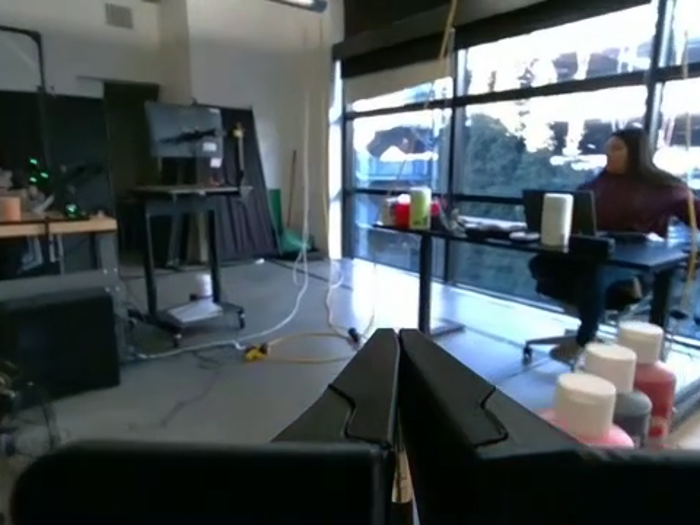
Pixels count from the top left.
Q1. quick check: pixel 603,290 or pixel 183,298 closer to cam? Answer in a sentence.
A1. In this photo, of pixel 603,290 and pixel 183,298, the one closer to the camera is pixel 603,290.

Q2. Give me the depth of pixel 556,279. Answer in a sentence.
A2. From the viewpoint of this photo, pixel 556,279 is 2.47 m away.

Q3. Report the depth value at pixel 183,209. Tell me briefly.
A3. Pixel 183,209 sits 2.87 m from the camera.

